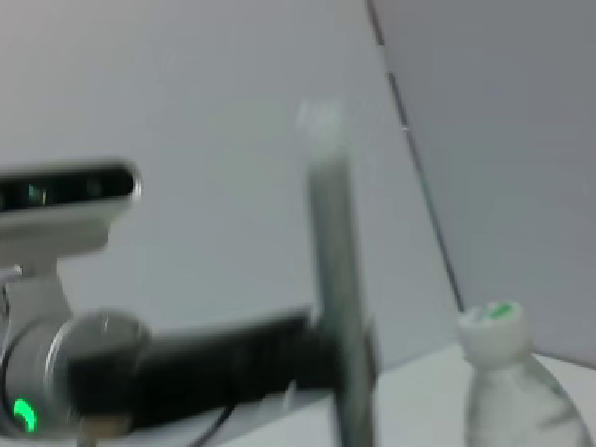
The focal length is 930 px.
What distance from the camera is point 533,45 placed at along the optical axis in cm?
73.5

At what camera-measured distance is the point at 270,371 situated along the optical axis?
38.1 centimetres

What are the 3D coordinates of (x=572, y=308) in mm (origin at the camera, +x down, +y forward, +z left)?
(74, 809, -236)

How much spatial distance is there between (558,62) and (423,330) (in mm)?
358

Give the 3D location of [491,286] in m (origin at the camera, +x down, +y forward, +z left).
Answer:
(0.063, 0.922, -0.191)

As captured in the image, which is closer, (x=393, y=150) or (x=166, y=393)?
(x=166, y=393)

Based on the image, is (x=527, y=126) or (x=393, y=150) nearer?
(x=527, y=126)

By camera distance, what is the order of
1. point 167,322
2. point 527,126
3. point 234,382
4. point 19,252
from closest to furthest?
point 234,382
point 19,252
point 527,126
point 167,322

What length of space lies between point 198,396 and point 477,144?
53.6cm

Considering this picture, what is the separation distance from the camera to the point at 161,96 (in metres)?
0.881

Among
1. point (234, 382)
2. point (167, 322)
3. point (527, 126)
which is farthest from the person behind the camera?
point (167, 322)

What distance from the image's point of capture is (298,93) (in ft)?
3.025

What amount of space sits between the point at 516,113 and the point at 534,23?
0.085 meters

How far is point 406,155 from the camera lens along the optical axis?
96.2cm

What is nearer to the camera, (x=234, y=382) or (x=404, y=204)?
(x=234, y=382)

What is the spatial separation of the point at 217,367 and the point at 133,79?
1.771ft

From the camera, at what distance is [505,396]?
427 mm

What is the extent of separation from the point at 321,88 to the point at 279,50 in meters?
0.056

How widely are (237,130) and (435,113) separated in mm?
190

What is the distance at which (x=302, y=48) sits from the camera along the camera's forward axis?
0.921m

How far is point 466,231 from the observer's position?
0.929 metres

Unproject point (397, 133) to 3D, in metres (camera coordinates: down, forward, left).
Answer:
(-0.091, 0.957, -0.100)

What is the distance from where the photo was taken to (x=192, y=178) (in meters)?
0.896
